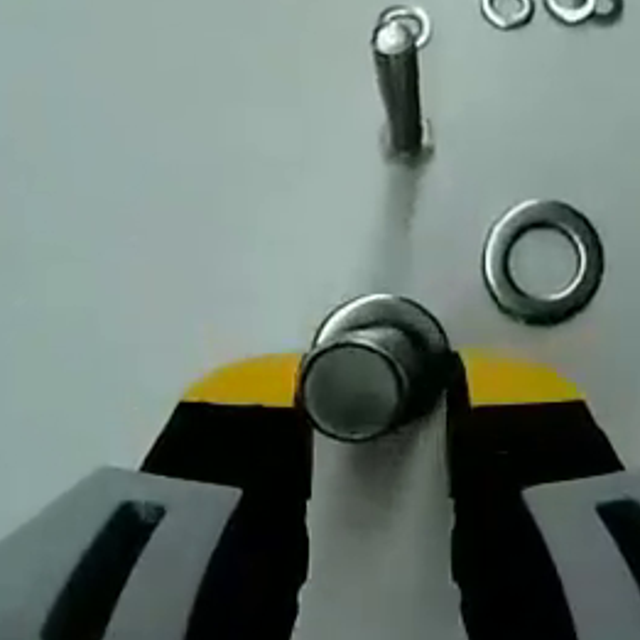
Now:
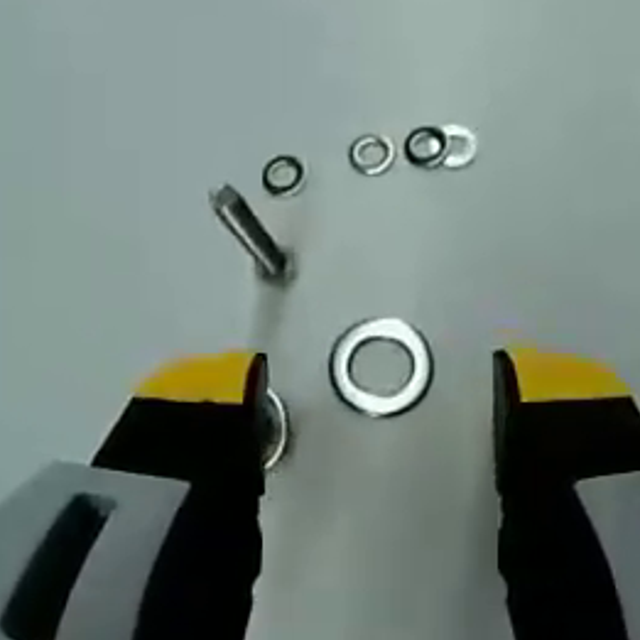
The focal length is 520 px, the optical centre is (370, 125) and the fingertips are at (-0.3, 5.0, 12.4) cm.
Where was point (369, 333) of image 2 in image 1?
[530, 218]
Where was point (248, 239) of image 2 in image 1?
[407, 100]
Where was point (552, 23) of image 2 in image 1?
out of view
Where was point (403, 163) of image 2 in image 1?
[543, 17]
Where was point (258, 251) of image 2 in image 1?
[399, 116]
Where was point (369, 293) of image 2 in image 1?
[522, 170]
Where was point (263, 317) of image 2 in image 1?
[394, 204]
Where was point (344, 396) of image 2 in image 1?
[499, 295]
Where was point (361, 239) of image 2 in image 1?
[507, 105]
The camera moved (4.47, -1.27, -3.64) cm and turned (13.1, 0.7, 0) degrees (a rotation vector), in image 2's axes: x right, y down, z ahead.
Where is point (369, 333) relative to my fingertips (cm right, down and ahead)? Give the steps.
Match in image 1: (530, 218)
Lens distortion: small
Corrected for the turn = (530, 218) rotated by (-13.1, -0.7, 0) degrees = (534, 348)
Shift in x = 534 - 369 = 165 px
Pixels from centre = 534 - 370 = 164 px
Depth = (focal length * move right - pixels from centre * move ahead) / shift = (520 * 4.47 - 164 * (-3.64)) / 165 = (2324.4 - (-596.96)) / 165 = 2921.36 / 165 = 17.7 cm
Right of the camera ~ 0.0 cm
Down from the camera ~ 7.5 cm
From the fingertips = (right, down, depth) - fingertips = (0.0, 7.5, 17.7) - (-0.3, 5.0, 12.4) = (0.3, 2.5, 5.3) cm
Would the fingertips close on that exact spot? no
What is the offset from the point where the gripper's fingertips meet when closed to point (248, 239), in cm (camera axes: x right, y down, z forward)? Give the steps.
Match in image 1: (407, 100)
Lens distortion: small
Corrected for the turn = (407, 100) rotated by (-13.1, -0.7, 0) degrees = (401, 220)
Shift in x = 401 - 248 = 153 px
Pixels from centre = 401 - 370 = 31 px
Depth = (focal length * move right - pixels from centre * move ahead) / shift = (520 * 4.47 - 31 * (-3.64)) / 153 = (2324.4 - (-112.84)) / 153 = 2437.24 / 153 = 15.9 cm
Right of the camera = (x - centre x) * depth / focal length = (248 - 370) * 15.9 / 520 = -3.7 cm
Down from the camera = (y - centre y) * depth / focal length = (239 - 125) * 15.9 / 520 = 3.5 cm
From the fingertips = (right, down, depth) - fingertips = (-3.7, 3.5, 15.9) - (-0.3, 5.0, 12.4) = (-3.4, -1.5, 3.5) cm
Would the fingertips close on that exact spot? no
